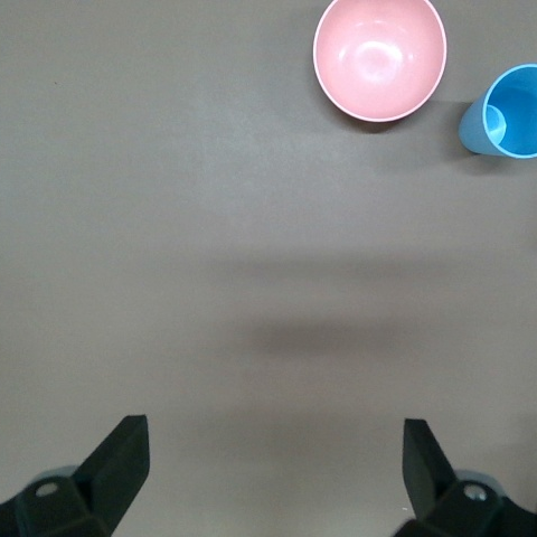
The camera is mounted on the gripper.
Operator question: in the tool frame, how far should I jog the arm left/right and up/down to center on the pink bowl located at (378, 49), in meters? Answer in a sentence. It's 0.091 meters to the right and 0.262 meters up in the gripper's frame.
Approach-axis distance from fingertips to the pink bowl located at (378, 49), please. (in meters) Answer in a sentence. Along the gripper's pointing direction, the pink bowl located at (378, 49) lies ahead of the fingertips by 0.336 meters.
